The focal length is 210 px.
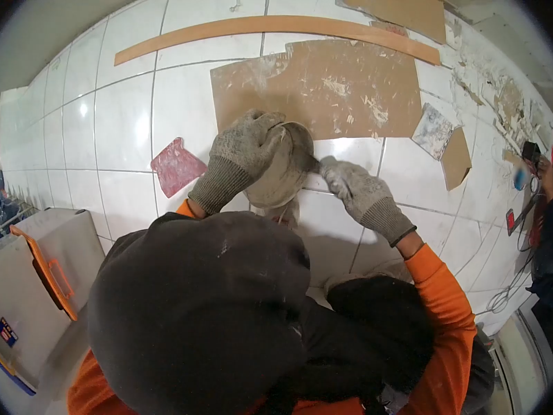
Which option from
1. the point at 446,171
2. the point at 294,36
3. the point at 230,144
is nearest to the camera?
the point at 230,144

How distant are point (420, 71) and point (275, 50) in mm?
350

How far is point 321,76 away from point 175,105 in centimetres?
35.6

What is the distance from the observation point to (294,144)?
0.436 metres

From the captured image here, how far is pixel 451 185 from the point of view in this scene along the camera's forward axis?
1.430 ft

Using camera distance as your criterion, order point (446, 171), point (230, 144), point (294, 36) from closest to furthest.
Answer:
1. point (230, 144)
2. point (294, 36)
3. point (446, 171)

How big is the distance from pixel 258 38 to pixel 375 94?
0.964 feet

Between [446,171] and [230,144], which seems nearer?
[230,144]

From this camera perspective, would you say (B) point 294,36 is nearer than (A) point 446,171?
Yes

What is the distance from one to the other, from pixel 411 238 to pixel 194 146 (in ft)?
1.681

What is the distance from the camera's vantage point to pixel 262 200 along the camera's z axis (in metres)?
0.436

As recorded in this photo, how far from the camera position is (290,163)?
1.531 feet

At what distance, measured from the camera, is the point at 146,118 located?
1.557 ft

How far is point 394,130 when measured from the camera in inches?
16.25

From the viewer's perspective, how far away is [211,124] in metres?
0.463

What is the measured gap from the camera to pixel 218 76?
41.3 centimetres

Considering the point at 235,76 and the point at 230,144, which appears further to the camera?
the point at 235,76

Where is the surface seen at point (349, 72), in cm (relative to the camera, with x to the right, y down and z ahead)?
(16.2, -29.5, 37.7)

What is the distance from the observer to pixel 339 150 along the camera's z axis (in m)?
1.772

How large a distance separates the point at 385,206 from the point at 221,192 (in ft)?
0.879

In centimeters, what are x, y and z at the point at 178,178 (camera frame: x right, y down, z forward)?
(-26.3, -8.1, 52.8)

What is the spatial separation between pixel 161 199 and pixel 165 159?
0.126 meters

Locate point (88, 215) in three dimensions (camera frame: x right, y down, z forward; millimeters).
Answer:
(-745, 21, 599)
